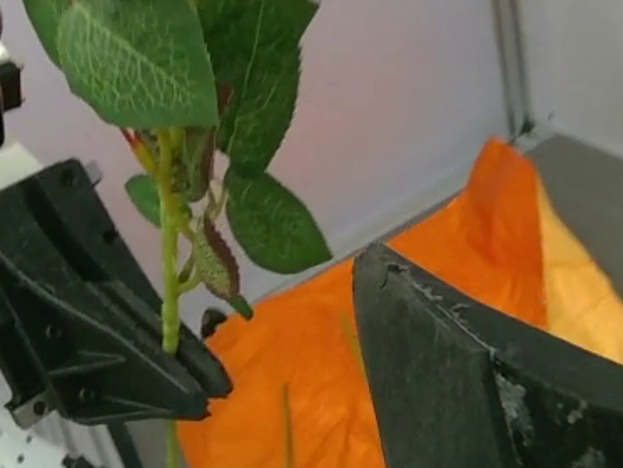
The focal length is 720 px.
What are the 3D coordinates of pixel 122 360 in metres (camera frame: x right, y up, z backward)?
(-0.069, -0.046, -0.261)

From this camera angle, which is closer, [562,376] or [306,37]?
[562,376]

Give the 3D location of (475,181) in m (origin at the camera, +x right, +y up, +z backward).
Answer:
(0.198, 0.068, -0.944)

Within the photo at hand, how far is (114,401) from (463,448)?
0.682 ft

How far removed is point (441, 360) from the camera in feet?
0.34

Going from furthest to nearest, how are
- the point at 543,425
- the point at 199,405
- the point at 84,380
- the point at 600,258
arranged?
1. the point at 600,258
2. the point at 84,380
3. the point at 199,405
4. the point at 543,425

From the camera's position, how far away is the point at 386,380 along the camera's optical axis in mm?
131

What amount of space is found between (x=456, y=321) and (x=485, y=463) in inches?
0.76

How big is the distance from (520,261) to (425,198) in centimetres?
21.8

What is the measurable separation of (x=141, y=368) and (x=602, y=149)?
89.8 centimetres

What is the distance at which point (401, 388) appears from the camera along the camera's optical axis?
4.84 inches

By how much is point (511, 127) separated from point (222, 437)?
0.64m

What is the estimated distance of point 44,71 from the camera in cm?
74.0

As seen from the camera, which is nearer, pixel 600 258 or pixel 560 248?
pixel 560 248

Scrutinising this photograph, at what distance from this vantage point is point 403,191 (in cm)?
107.3

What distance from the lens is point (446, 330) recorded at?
103 mm

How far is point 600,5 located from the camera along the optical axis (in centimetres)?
90.7

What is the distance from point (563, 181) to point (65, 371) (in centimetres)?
83.1

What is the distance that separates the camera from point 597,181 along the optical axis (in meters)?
0.97

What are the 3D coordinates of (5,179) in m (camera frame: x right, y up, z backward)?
(-0.130, 0.023, -0.291)

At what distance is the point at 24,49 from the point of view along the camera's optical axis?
0.71 m

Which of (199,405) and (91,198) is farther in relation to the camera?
(91,198)

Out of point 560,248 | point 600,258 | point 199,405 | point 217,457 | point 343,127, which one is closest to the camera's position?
point 199,405
